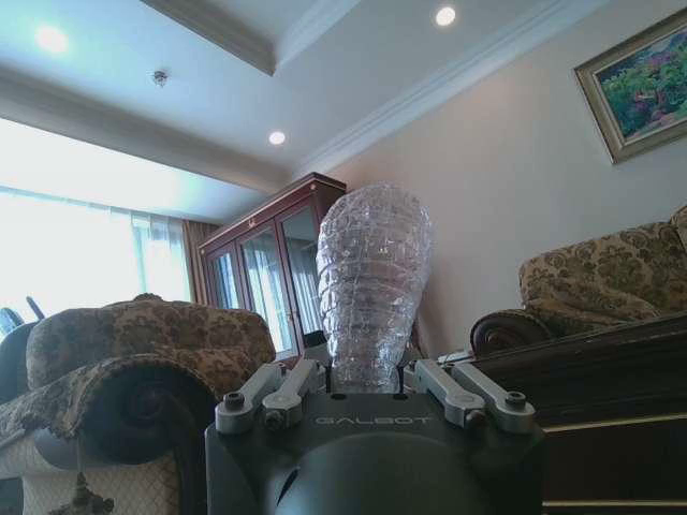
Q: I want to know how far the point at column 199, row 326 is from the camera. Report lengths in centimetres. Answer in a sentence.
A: The point at column 199, row 326 lies at roughly 169.9 centimetres from the camera.
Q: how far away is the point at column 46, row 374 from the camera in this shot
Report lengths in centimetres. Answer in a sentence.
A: The point at column 46, row 374 is at a depth of 122.2 centimetres.
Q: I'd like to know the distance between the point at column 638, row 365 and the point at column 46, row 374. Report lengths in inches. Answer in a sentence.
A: The Euclidean distance from the point at column 638, row 365 to the point at column 46, row 374 measures 56.2 inches.
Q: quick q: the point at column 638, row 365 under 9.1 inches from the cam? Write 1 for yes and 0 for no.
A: 0
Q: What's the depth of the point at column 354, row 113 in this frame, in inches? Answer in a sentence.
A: The point at column 354, row 113 appears at a camera distance of 128.6 inches.
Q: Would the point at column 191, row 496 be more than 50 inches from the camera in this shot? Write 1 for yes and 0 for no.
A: 0
